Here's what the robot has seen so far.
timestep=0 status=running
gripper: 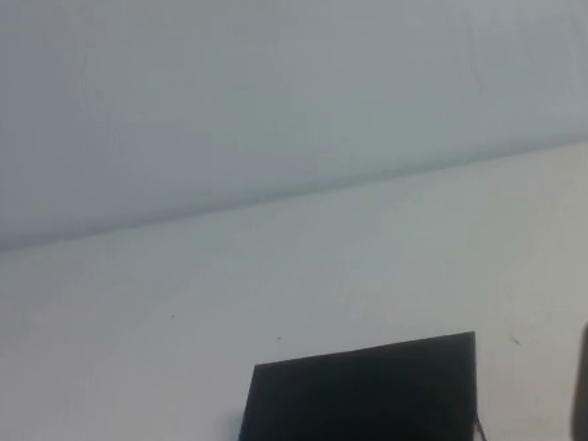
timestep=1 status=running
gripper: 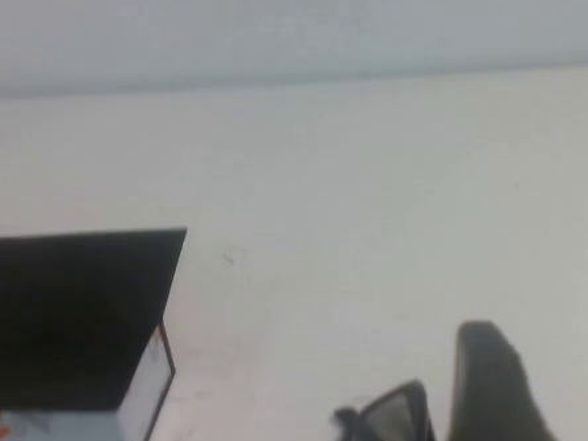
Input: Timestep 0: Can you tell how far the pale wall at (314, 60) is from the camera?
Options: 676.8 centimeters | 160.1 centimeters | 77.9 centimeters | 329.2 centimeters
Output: 77.9 centimeters
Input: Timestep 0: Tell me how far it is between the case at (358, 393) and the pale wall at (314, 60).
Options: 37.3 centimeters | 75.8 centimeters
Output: 37.3 centimeters
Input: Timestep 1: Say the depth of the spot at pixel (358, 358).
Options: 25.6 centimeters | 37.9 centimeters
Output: 37.9 centimeters
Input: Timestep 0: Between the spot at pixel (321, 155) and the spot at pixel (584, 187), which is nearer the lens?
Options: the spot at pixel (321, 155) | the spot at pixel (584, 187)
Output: the spot at pixel (584, 187)
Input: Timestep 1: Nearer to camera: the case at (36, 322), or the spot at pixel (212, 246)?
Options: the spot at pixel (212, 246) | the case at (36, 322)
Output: the case at (36, 322)
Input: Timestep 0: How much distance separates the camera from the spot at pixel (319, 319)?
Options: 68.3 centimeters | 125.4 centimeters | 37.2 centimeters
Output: 68.3 centimeters
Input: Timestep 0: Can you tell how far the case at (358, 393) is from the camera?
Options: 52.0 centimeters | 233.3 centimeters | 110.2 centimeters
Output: 52.0 centimeters
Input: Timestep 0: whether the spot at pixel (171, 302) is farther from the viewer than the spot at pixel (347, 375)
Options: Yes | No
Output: Yes
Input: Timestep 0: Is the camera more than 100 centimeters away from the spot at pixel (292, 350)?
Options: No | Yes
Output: No
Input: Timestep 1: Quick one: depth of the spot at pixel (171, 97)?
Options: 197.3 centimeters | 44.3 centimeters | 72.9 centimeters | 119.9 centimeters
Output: 72.9 centimeters
